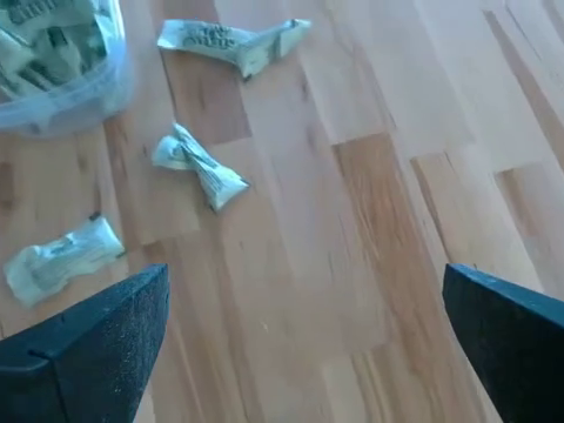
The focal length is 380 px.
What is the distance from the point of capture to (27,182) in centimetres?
22.3

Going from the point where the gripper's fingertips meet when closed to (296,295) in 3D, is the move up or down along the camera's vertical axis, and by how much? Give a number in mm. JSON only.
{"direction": "down", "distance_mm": 28}

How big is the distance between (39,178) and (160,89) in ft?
0.299

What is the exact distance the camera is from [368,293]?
0.697 ft

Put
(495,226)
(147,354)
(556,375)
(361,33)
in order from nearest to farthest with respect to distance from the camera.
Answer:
1. (556,375)
2. (147,354)
3. (495,226)
4. (361,33)

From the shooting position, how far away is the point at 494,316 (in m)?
0.086

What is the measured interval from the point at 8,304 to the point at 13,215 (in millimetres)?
51

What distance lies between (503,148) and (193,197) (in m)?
0.194

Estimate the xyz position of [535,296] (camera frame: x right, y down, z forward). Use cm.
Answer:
(5.5, 1.9, 8.3)

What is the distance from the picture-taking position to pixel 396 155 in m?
0.236

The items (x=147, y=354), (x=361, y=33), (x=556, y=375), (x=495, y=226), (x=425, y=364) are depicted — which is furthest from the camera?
(x=361, y=33)

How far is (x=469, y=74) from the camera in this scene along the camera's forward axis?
0.833 feet

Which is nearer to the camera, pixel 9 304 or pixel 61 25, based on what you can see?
pixel 9 304

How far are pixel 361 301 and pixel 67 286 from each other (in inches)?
6.43

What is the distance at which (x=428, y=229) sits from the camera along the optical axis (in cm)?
22.4

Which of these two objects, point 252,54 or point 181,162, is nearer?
point 181,162

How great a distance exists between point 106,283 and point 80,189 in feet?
0.195

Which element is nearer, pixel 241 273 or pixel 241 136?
pixel 241 273

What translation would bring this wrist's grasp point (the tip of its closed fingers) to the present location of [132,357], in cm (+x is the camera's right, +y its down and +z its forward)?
(-4.2, 1.3, -2.7)

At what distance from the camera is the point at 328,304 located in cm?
21.0

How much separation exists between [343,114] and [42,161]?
0.616 ft

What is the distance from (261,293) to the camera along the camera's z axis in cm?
21.0

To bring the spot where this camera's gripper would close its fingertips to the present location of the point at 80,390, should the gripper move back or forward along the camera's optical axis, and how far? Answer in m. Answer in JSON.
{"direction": "back", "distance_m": 0.045}

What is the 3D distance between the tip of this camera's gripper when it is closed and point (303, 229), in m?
0.112

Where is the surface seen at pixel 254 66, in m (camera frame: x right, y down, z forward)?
(-0.018, -0.093, 0.244)

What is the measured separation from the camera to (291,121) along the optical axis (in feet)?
0.788

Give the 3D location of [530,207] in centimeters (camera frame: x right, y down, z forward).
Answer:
(14.9, -0.2, 23.0)
